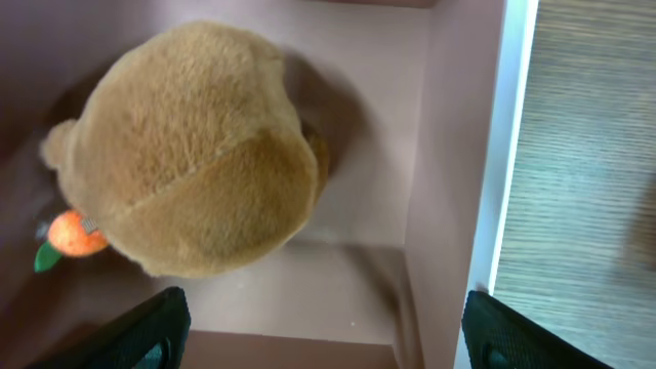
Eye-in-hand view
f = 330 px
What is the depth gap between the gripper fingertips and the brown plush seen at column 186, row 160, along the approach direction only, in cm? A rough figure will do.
2 centimeters
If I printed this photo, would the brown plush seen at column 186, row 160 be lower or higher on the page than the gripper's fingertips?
higher
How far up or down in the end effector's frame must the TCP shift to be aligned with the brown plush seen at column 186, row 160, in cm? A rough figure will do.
up 4 centimeters
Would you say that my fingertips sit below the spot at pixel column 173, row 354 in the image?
no
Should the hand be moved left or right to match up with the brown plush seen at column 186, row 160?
left
